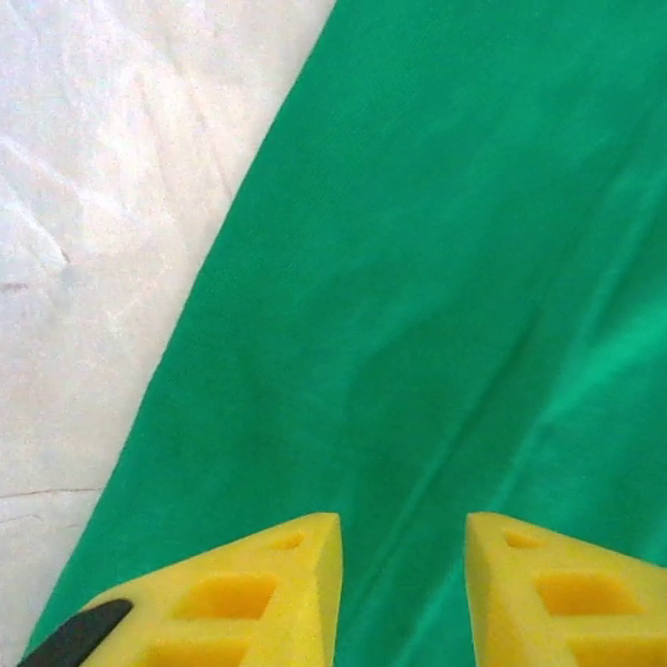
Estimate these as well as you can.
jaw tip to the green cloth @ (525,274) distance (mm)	72
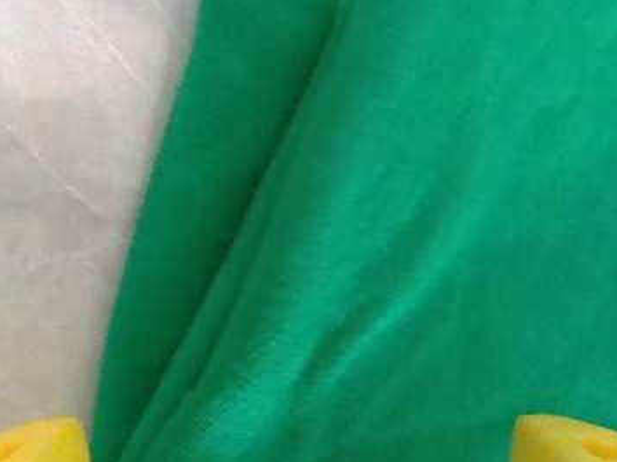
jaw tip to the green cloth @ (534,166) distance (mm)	87
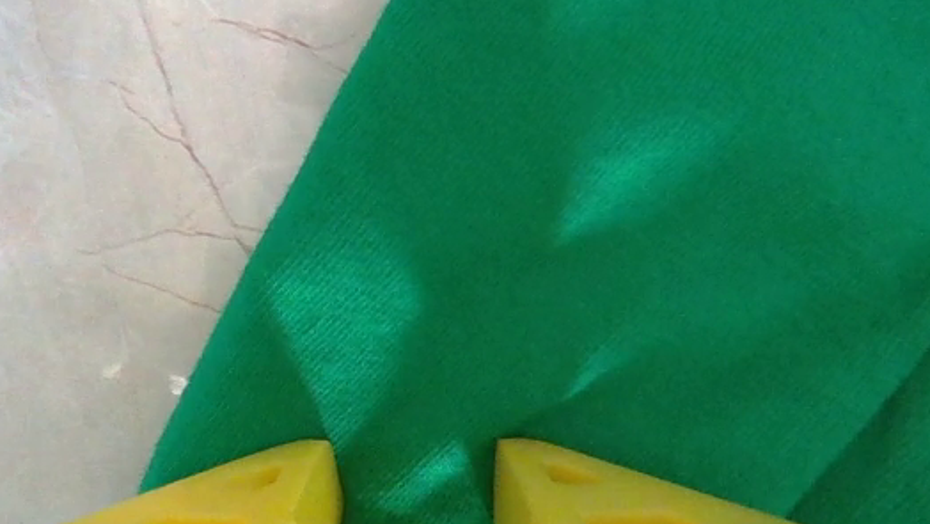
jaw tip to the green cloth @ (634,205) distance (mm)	46
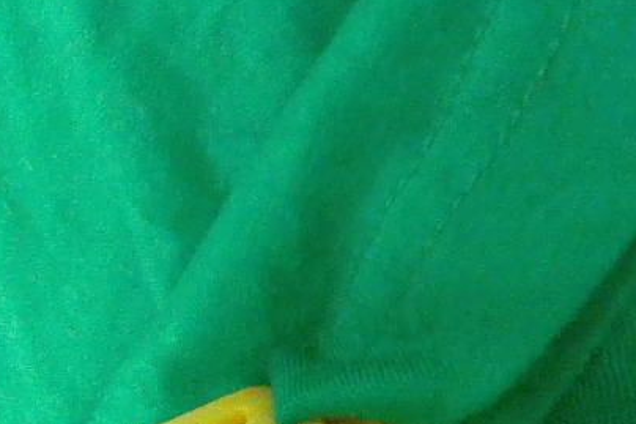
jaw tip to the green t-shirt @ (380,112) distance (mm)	49
